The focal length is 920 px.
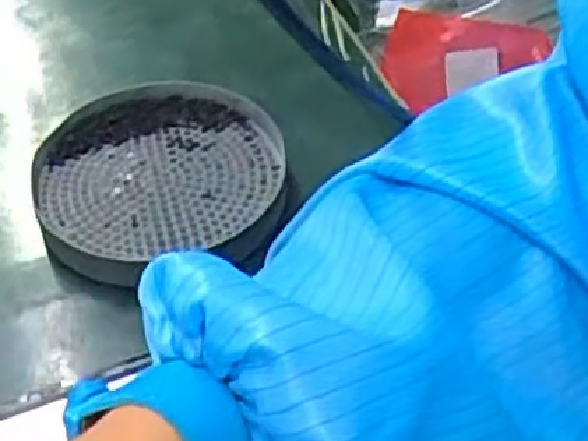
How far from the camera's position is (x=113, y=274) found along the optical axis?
0.373 m

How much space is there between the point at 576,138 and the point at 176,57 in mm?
238

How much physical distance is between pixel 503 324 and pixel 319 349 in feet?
0.298

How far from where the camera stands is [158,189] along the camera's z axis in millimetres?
408

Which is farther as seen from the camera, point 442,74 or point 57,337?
point 442,74

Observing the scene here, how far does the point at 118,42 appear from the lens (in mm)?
488

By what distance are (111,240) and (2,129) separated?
10.5cm

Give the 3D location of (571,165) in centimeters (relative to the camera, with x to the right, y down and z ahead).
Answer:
(8.6, -1.7, 30.1)

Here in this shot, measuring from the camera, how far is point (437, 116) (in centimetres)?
32.0

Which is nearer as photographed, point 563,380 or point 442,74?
point 563,380

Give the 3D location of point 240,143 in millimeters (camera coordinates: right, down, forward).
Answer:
(-25, -36, 426)

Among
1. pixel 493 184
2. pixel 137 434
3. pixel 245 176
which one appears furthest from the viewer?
pixel 245 176

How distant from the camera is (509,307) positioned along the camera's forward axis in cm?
28.1

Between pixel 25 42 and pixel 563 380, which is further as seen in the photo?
pixel 25 42

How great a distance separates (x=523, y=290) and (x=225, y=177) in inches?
6.53

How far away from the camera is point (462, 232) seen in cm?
28.3

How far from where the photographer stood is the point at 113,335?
0.363 m

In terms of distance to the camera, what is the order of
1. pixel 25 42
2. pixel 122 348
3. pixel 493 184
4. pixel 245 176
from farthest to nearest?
pixel 25 42 > pixel 245 176 > pixel 122 348 > pixel 493 184

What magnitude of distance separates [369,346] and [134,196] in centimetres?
21.5

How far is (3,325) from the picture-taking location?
1.212ft

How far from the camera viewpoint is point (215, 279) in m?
0.221

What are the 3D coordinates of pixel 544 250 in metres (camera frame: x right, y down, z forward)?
(0.074, 0.009, 0.289)

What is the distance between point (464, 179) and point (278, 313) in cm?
10.2
